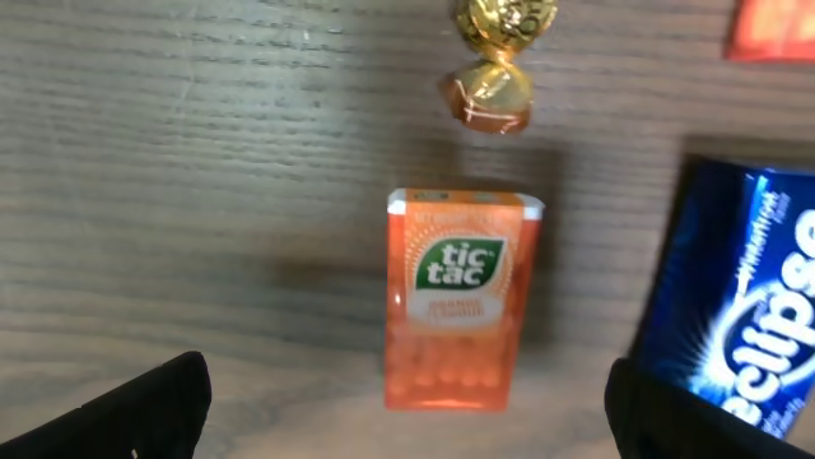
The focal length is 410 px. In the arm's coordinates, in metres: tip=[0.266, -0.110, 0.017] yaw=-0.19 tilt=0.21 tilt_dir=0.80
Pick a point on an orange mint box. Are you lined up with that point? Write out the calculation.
Orange mint box: pixel (461, 296)
Going straight down, the gripper lands at: (397, 350)
Error right in the picture ≈ 0.016 m
Error up in the picture ≈ 0.016 m
Picture right, in the arm's axes = (cos(yaw), sin(yaw)) = (cos(-0.19), sin(-0.19)) = (0.982, -0.189)
Picture up, in the arm's axes = (-sin(yaw), cos(yaw)) = (0.189, 0.982)
Move = error right × picture right + error up × picture up = 0.016 × (0.982, -0.189) + 0.016 × (0.189, 0.982) = (0.019, 0.013) m
New position = tip + move = (0.266, -0.110) + (0.019, 0.013) = (0.285, -0.097) m
Length of the move = √(0.019² + 0.013²) = 0.023 m
Lined up (within 0.02 m)? 0.023 ≥ 0.02, so no
